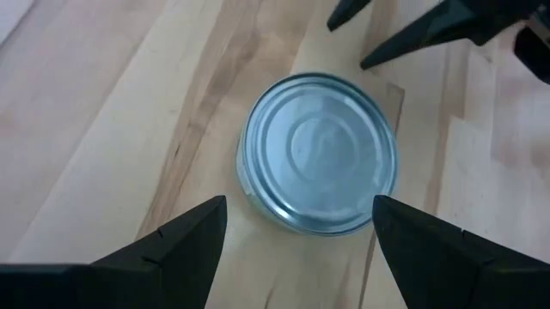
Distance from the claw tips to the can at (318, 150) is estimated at 3.7cm.
